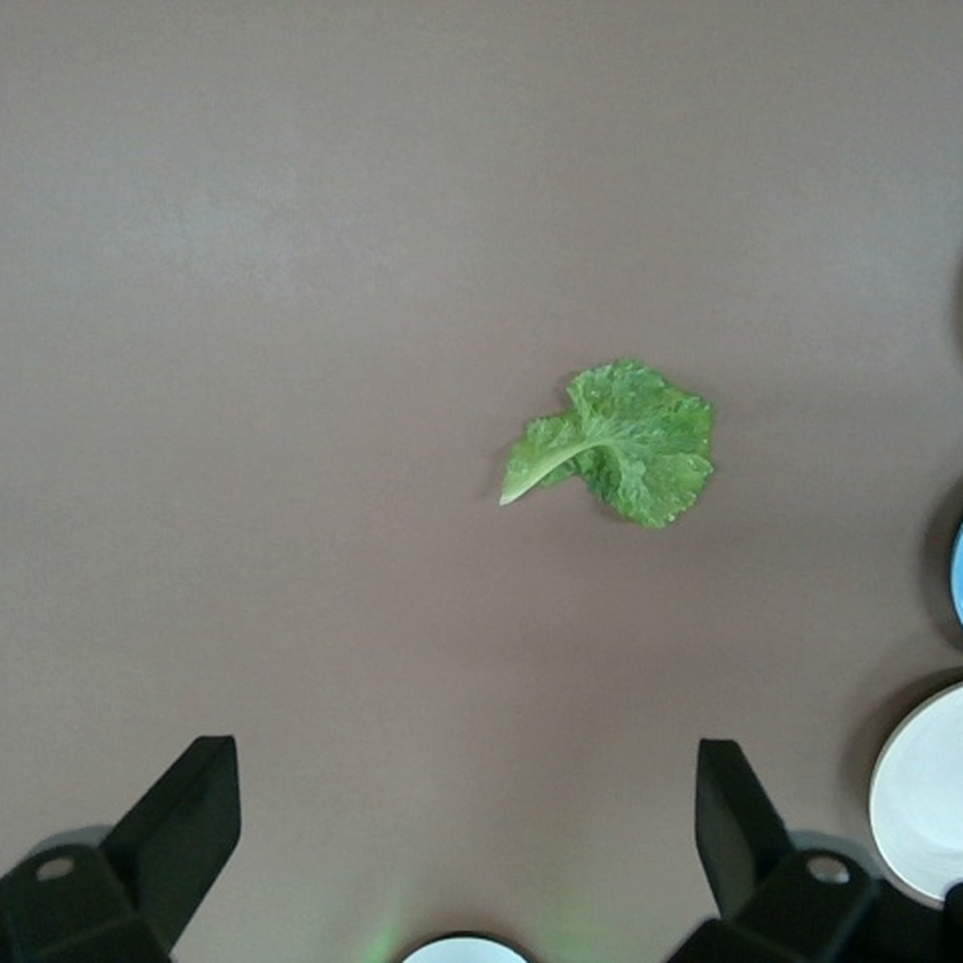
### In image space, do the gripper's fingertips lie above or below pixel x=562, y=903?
above

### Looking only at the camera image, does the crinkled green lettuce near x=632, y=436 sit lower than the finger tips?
no

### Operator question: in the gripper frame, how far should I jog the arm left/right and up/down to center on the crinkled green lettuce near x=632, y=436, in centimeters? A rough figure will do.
right 10, up 7

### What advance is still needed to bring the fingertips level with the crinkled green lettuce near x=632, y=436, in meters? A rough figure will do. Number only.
0.43

